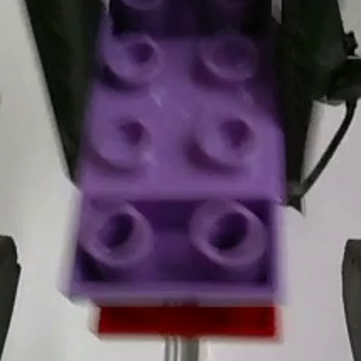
Q: Between pixel 181,96 and the red brick near 188,321, what's the distance (m)? Format: JSON
A: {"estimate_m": 0.037}
Q: Work out how far pixel 240,172 is from the camera's viewpoint. In m, please. Format: JSON
A: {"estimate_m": 0.102}
Q: is pixel 181,96 further away than 0.2 m from cam
Format: JSON
A: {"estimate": false}
Q: Can you tell if pixel 135,209 is closer to the camera than pixel 32,346? Format: JSON
A: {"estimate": true}
Q: distance camera the red brick near 188,321
In m, please. Format: JSON
A: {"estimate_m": 0.111}
Q: In three-dimensional space, how far apart are pixel 151,96 and pixel 272,90 (m)? Format: JSON
A: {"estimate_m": 0.020}
Q: From the camera, how far is pixel 166,12 (m)? Format: JSON
A: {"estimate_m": 0.118}
Q: Can you measure pixel 32,346 to pixel 240,172 (m)? Format: JSON
A: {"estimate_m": 0.315}
